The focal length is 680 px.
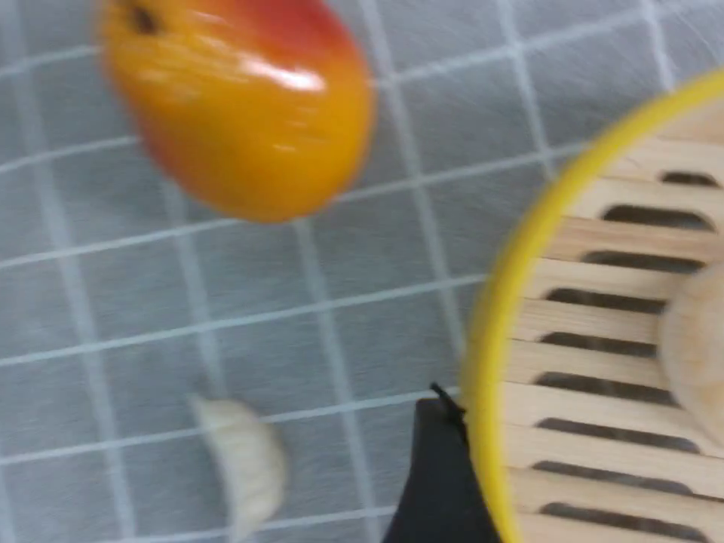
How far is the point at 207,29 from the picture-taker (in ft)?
0.581

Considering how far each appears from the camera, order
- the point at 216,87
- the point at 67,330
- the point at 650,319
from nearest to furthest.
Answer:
the point at 216,87 → the point at 650,319 → the point at 67,330

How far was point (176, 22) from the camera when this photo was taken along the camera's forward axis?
0.177 m

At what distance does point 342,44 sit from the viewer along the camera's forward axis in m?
0.200

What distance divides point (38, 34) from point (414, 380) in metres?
0.205

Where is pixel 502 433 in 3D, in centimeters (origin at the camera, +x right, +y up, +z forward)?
(4.7, -5.4, 22.9)

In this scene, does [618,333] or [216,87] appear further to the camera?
[618,333]

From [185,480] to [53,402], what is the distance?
6.1cm

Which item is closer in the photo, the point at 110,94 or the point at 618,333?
the point at 618,333

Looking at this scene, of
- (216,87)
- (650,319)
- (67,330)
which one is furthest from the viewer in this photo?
(67,330)

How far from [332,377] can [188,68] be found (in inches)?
4.96

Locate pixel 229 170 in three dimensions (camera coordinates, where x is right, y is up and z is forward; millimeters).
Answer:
(-39, 30, 201)

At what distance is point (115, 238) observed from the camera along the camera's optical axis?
0.875 ft

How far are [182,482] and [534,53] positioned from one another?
8.21 inches

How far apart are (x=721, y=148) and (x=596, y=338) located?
2.90 inches

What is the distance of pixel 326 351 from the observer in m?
0.257

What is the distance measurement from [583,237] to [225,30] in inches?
5.13

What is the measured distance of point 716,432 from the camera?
0.220 m

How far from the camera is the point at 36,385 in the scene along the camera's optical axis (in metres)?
0.265

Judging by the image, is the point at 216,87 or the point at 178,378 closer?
the point at 216,87

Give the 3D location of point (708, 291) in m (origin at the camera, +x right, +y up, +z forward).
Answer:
(0.109, -0.006, 0.220)

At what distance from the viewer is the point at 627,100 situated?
0.250 metres

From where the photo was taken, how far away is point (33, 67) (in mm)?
275
